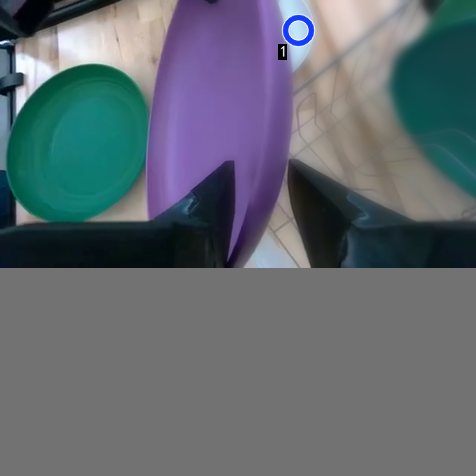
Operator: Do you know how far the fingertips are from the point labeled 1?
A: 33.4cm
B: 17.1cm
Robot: A
